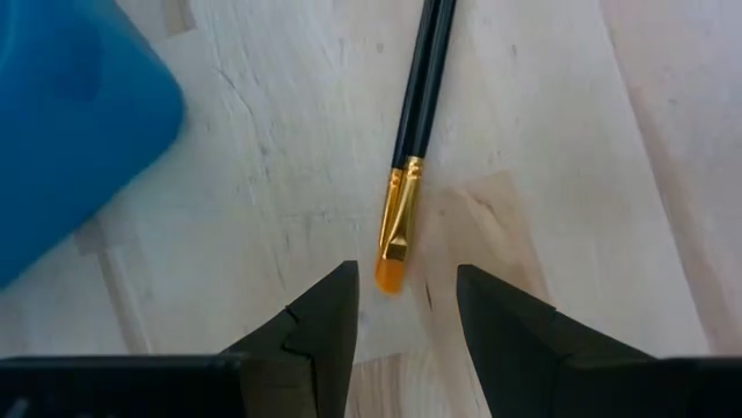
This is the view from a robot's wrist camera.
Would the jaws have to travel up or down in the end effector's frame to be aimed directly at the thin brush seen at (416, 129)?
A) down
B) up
B
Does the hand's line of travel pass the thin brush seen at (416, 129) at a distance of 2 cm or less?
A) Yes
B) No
B
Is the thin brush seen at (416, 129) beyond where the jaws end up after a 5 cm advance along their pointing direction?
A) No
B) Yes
A
